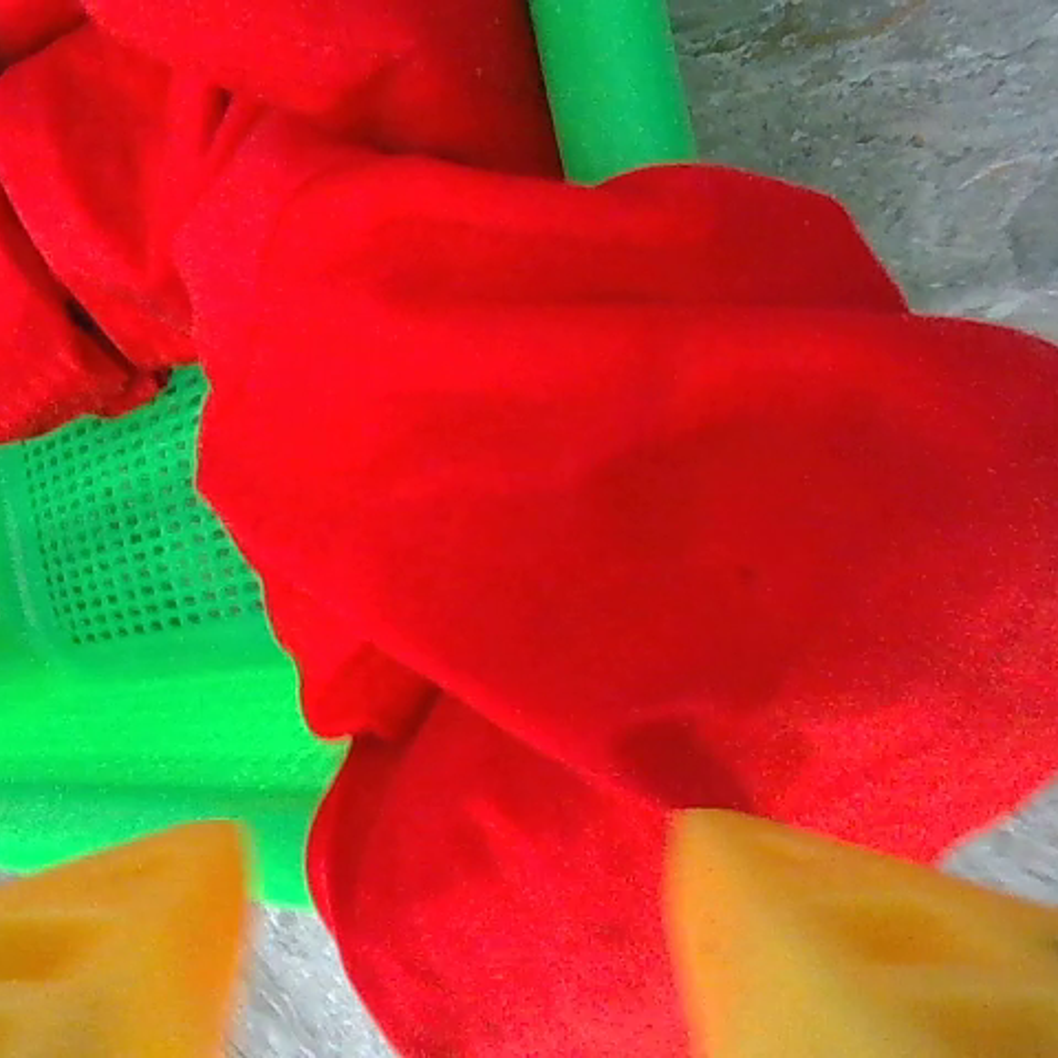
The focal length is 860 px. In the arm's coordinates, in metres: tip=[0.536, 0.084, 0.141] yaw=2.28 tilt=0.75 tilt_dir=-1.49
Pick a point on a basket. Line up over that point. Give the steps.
Basket: pixel (16, 666)
Going straight down, the gripper lands at: (540, 811)
Offset right in the image ≈ -0.313 m
Offset up in the image ≈ -0.027 m, after correcting for the viewing angle (in raw pixels, the point is above the landing spot)
Image right, in the arm's axes = (cos(yaw), sin(yaw)) = (cos(2.28), sin(2.28)) = (-0.651, 0.759)
Image up, in the arm's axes = (-sin(yaw), cos(yaw)) = (-0.759, -0.651)
Move = offset right × image right + offset up × image up = -0.313 × (-0.651, 0.759) + (-0.027) × (-0.759, -0.651) = (0.224, -0.220) m
Goal = tip + move = (0.536, 0.084) + (0.224, -0.220) = (0.760, -0.136) m
Length of the move = √(0.224² + (-0.220)²) = 0.314 m
Lined up before moving (within 0.02 m)? 0.314 ≥ 0.02, so no
